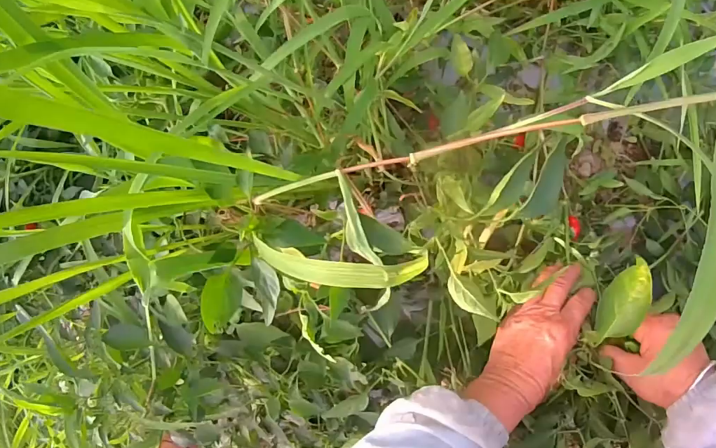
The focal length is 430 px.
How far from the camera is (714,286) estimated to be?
10.0 cm

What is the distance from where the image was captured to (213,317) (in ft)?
0.882

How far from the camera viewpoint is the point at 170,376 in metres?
0.423

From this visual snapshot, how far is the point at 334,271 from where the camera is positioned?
0.711 ft

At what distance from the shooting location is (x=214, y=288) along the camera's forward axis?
27.9 centimetres

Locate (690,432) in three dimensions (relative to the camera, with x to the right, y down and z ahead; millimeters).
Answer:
(241, 153, 220)

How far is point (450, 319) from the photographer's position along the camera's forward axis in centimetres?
46.3

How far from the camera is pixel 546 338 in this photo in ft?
1.100

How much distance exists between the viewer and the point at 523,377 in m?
0.331

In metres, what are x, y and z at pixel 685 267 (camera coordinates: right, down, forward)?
(0.415, 0.046, 0.433)

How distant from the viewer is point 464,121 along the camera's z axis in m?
0.363

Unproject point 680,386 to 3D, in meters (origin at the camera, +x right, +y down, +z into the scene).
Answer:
(0.244, 0.123, 0.246)
